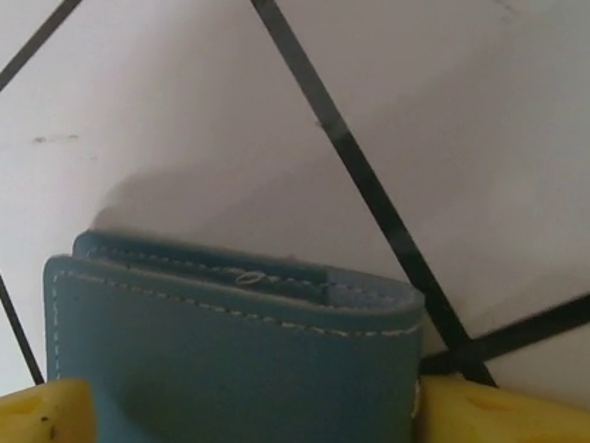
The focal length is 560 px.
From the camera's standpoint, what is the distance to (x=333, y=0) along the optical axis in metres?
0.092

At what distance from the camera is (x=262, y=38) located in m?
0.098

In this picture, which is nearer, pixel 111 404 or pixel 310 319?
pixel 310 319

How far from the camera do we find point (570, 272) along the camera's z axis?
83mm

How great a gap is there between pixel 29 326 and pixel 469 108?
11.3 cm

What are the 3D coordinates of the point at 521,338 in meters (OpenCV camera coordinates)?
(0.033, 0.017, 0.086)

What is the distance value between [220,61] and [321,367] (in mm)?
57

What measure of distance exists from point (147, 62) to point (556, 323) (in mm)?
86

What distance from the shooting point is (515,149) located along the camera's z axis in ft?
0.274

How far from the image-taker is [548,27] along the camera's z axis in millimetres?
80

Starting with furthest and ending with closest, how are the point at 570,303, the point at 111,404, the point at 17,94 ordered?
the point at 17,94 > the point at 111,404 > the point at 570,303

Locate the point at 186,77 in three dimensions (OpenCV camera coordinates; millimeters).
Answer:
(-21, -28, 106)

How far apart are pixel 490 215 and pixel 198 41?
6.0 centimetres

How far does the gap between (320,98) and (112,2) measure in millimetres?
52

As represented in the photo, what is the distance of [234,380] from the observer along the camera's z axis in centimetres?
9.2

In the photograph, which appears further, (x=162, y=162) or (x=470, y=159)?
(x=162, y=162)

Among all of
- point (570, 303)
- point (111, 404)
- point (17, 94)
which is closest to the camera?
point (570, 303)

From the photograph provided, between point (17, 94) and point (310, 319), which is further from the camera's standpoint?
point (17, 94)

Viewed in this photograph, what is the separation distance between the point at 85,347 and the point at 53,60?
0.213 ft

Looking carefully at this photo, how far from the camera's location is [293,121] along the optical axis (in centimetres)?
9.8

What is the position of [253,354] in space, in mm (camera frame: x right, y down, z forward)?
(-7, 21, 90)

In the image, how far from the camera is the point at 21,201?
131 millimetres

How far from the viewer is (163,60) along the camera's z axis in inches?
4.26
